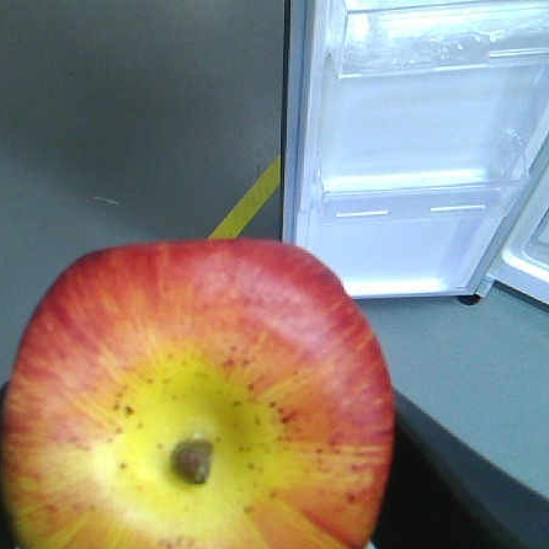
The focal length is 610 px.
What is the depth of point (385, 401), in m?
0.10
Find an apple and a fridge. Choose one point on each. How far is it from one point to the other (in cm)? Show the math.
Apple: at (197, 431), depth ≈ 9.8 cm
Fridge: at (441, 117), depth ≈ 81.2 cm
Gap across the image ≈ 39.5 cm
Depth gap = 81.2 − 9.8 = 71.4 cm
Distance = √(gap across the image² + depth gap²) = √(39.5² + 71.4²) = 81.6 cm
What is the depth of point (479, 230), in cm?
101.7
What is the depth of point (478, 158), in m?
0.87
